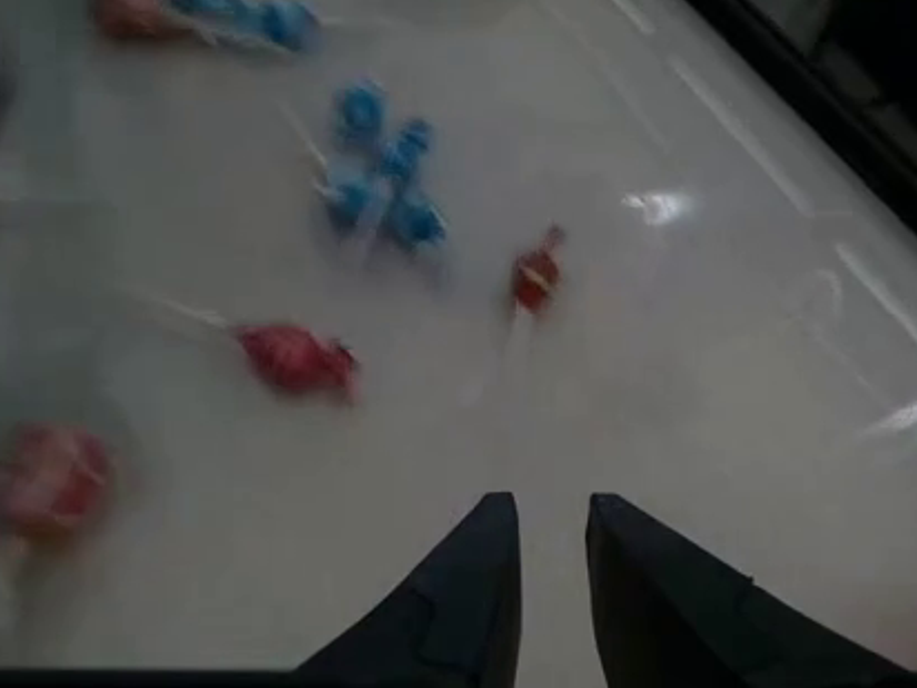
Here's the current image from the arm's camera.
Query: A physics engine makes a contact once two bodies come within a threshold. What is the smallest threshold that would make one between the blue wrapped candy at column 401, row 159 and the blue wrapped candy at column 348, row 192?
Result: around 1cm
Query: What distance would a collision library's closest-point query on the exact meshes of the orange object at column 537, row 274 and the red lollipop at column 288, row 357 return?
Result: around 7cm
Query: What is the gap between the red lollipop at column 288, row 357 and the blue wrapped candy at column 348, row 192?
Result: around 6cm
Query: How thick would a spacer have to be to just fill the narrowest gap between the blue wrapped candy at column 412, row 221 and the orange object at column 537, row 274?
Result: around 3cm
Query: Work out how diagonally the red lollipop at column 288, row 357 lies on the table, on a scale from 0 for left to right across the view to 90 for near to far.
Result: around 4 deg
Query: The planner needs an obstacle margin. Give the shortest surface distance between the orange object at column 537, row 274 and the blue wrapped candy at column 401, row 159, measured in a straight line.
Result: around 6cm
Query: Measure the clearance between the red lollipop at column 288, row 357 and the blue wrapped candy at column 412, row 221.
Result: around 6cm
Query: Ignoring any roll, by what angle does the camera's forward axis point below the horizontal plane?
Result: around 52 deg
